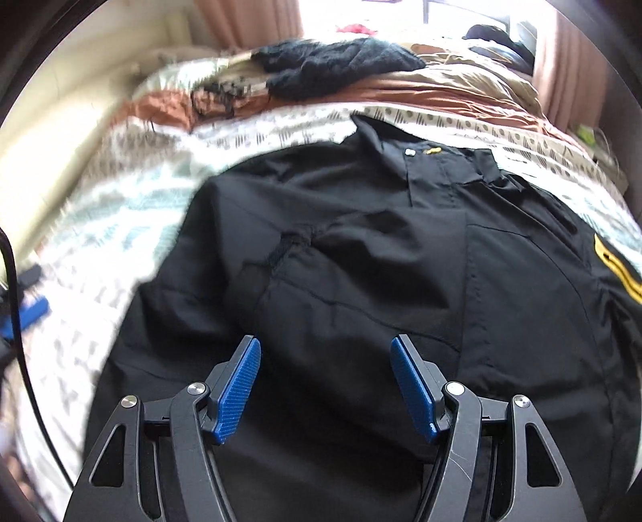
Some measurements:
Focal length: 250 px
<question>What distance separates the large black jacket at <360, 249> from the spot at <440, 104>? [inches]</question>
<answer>~21.3in</answer>
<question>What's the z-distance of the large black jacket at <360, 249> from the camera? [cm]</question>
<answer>~16.9cm</answer>
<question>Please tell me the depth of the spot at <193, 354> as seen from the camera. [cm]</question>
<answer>~16.2cm</answer>
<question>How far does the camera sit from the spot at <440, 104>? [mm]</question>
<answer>~438mm</answer>
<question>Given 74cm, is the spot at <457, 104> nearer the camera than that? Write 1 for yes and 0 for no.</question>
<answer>1</answer>
